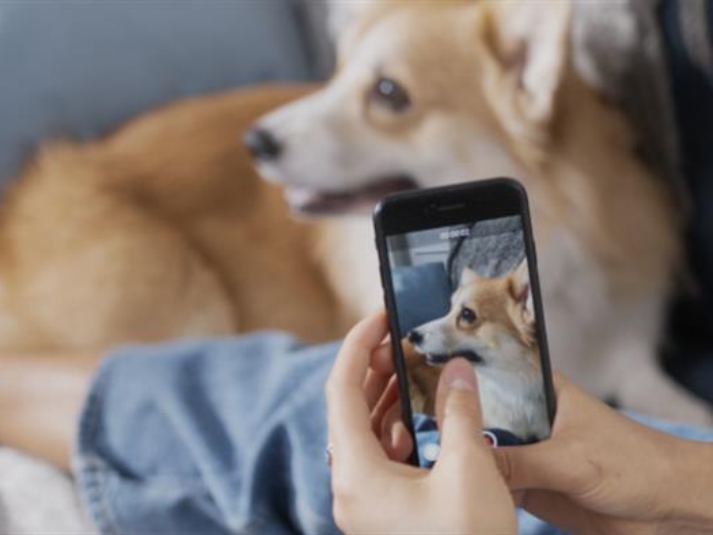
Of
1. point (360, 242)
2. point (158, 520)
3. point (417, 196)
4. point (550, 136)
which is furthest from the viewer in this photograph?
point (360, 242)

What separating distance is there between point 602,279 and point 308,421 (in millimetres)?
542

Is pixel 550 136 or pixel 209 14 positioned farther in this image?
pixel 209 14

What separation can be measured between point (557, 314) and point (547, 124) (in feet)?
0.87

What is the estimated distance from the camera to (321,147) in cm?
107

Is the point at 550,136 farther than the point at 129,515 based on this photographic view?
Yes

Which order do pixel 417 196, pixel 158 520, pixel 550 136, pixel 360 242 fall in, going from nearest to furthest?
1. pixel 417 196
2. pixel 158 520
3. pixel 550 136
4. pixel 360 242

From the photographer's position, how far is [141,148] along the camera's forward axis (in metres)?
1.29

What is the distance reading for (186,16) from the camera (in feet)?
4.16

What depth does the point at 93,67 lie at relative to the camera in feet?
4.00

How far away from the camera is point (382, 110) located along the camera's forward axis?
3.51 ft

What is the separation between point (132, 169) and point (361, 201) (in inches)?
14.7

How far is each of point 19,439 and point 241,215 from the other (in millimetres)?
552

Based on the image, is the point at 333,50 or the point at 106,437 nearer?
the point at 106,437

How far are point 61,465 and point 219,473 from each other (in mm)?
212

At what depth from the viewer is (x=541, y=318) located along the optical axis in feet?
1.75

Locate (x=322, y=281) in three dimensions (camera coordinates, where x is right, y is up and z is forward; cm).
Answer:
(-5, -2, 136)

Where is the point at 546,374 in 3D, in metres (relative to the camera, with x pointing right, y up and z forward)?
(0.12, -0.07, 0.54)

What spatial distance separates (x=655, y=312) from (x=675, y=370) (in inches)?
3.3

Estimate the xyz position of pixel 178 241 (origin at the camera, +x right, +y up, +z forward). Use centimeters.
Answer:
(-26, 4, 127)

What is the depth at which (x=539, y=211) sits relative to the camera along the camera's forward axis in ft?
3.51

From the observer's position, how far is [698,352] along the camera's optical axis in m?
1.16

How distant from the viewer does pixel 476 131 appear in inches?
41.5
